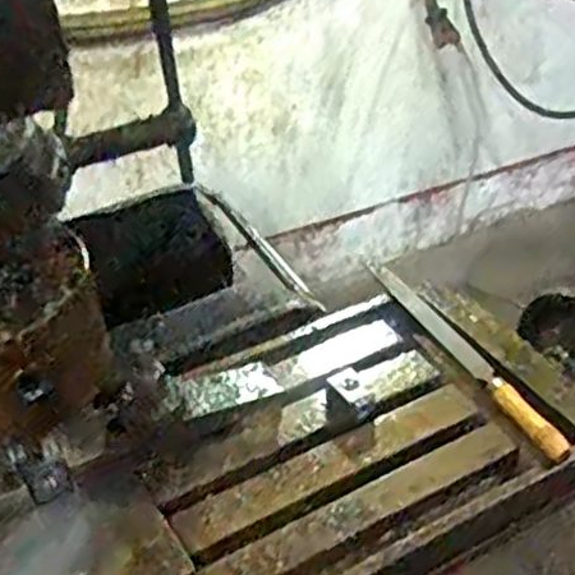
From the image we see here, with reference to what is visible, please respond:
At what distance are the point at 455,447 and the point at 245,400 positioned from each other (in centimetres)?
15.9

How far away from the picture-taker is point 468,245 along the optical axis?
8.060ft

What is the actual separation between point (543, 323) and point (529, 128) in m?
1.750

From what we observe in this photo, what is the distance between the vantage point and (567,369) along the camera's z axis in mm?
748

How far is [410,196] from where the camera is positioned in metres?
2.305

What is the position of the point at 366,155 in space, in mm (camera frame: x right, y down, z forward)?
(200, -334, 2115)

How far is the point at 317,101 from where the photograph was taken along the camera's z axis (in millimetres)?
1969

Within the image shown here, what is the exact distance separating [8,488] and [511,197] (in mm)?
2192

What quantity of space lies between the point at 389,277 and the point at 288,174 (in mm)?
1256

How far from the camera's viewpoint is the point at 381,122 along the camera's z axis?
2.100 m

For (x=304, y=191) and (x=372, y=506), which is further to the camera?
(x=304, y=191)

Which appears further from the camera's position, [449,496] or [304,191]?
[304,191]

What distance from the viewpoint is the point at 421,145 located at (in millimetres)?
2218

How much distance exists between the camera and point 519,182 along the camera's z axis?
2491 mm

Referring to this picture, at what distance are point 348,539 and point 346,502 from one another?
1.00 inches

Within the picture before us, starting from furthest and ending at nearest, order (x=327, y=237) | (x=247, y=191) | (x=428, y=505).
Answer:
(x=327, y=237) → (x=247, y=191) → (x=428, y=505)

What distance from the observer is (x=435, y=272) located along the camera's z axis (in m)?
2.439

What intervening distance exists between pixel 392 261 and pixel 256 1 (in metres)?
0.867

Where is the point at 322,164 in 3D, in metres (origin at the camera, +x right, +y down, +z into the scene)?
(0.087, -0.300, 2.045)

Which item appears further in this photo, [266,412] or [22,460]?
[266,412]

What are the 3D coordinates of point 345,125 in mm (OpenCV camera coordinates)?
(143, -393, 2044)

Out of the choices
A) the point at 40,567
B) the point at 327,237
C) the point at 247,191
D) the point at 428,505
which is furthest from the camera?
the point at 327,237

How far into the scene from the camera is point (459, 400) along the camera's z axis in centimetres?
64.4
